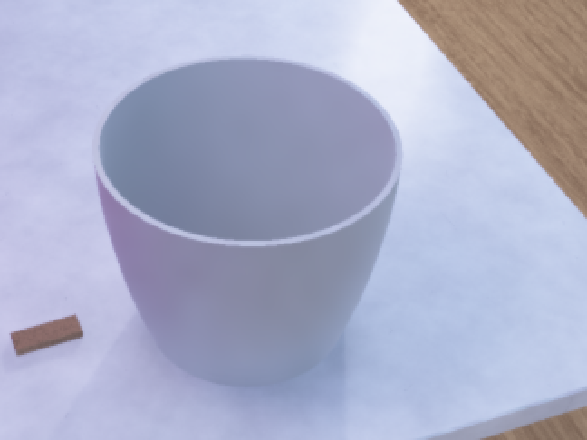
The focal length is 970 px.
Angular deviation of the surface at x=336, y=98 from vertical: 2°
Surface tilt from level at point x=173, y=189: 79°
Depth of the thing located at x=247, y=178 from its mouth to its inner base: 18.4 centimetres
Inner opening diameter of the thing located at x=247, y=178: 22.5 centimetres
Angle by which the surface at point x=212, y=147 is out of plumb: 8°
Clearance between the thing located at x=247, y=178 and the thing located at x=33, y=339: 5.1 centimetres
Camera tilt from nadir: 48°
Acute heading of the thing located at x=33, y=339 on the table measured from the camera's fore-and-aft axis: 63°
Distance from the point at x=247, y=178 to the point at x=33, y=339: 23.8 centimetres
